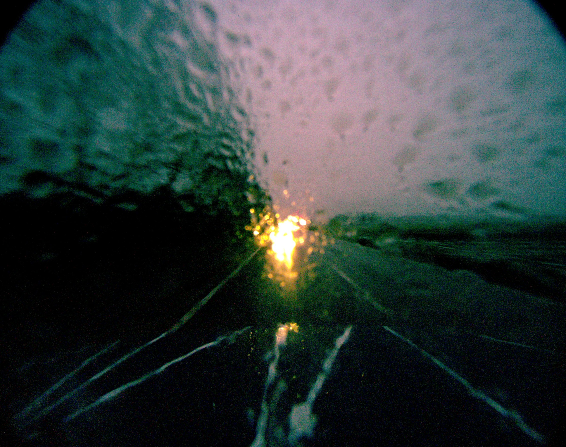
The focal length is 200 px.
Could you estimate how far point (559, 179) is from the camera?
1.56 m

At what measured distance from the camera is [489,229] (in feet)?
175

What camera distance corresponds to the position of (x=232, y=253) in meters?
13.4

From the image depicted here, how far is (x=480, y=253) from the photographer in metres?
16.9

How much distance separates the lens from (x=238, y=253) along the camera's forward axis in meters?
12.9

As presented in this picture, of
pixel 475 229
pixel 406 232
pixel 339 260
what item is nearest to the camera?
pixel 339 260

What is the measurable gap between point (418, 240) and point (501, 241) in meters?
9.29

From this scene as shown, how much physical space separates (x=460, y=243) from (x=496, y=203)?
100.0 ft

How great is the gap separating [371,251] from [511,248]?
19.0 metres

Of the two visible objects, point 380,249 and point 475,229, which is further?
point 475,229

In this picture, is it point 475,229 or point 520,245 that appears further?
point 475,229

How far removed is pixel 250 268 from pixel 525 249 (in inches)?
1045

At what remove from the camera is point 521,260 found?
13285mm

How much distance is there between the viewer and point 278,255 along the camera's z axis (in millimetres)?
10439

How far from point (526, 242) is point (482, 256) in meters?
18.0

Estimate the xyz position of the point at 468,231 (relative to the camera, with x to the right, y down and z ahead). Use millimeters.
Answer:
(45690, 1413, 49373)

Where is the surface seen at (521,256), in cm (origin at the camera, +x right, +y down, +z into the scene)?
(1778, 231, 1488)

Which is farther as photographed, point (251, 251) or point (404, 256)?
point (251, 251)

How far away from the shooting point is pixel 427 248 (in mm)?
20149

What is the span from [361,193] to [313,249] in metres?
10.7

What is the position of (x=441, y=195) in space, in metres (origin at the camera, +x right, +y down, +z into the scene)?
(1.68, -0.32, 2.12)

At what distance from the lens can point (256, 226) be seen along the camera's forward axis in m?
50.8

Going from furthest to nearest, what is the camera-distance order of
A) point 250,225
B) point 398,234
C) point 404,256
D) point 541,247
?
point 398,234
point 250,225
point 541,247
point 404,256
